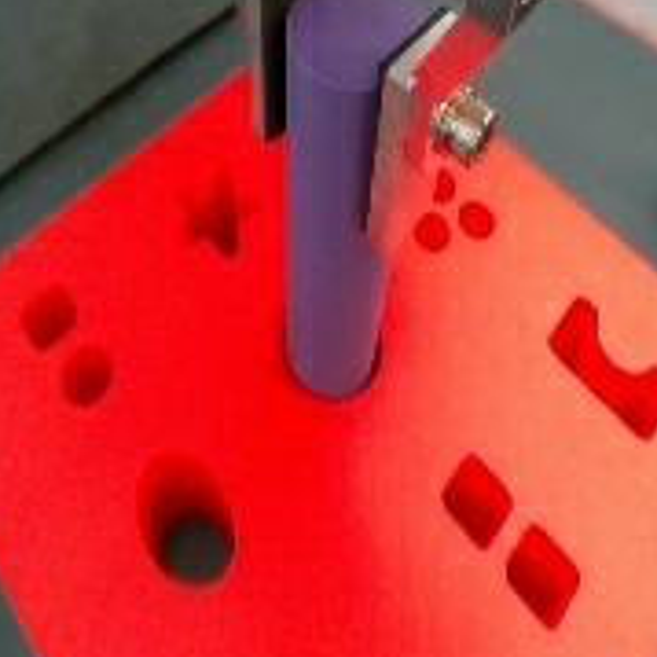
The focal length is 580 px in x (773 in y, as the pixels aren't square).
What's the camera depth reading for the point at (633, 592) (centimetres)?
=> 18.3
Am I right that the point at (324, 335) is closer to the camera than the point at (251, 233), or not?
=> yes
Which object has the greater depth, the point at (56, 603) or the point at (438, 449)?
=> point at (438, 449)
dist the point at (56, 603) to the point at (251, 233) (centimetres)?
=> 11.7
